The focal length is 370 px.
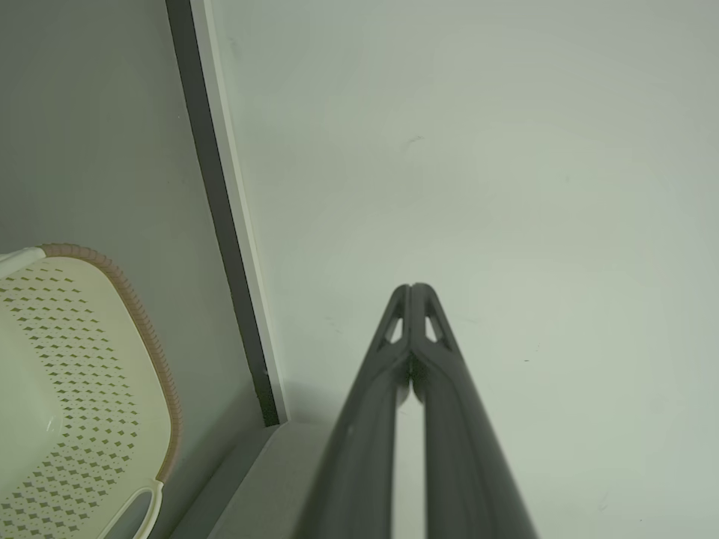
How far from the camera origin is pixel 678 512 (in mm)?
360

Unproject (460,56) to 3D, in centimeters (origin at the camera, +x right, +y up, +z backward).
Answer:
(9.0, 18.9, -32.0)

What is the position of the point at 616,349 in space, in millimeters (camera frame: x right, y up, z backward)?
(257, -80, -330)

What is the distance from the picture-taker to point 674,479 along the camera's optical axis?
1.161 feet

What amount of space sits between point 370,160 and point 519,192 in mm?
152

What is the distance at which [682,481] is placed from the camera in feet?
1.16

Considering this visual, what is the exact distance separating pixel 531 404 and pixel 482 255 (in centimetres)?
18.2

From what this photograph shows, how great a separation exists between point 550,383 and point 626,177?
0.730 feet

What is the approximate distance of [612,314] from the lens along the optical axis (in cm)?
32.2

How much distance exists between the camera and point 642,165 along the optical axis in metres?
0.29

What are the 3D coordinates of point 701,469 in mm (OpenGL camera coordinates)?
(388, -228, -347)

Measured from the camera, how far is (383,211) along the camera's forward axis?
0.39m

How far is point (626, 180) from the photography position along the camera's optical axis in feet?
0.96

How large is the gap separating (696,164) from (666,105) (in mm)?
57

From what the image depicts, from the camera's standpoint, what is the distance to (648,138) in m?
0.28

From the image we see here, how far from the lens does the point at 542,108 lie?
30.5cm

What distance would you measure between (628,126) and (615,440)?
1.079 feet

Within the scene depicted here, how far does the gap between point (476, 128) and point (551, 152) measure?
70 millimetres
